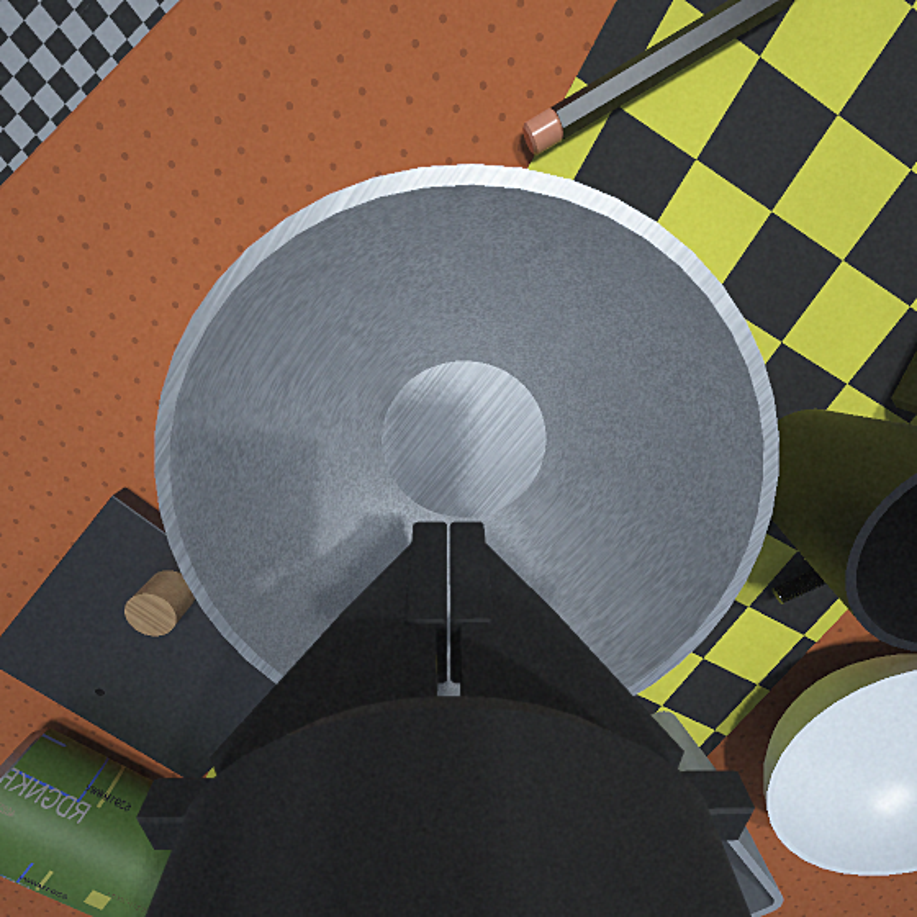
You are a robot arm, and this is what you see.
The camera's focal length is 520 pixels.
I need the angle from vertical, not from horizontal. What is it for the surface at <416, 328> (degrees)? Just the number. 45
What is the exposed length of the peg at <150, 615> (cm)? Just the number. 1.7
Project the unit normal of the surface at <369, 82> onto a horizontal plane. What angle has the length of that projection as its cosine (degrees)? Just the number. 90
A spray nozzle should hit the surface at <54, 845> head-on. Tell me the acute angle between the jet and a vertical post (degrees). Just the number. 38
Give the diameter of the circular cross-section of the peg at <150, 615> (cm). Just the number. 2.1
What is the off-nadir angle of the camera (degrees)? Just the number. 20
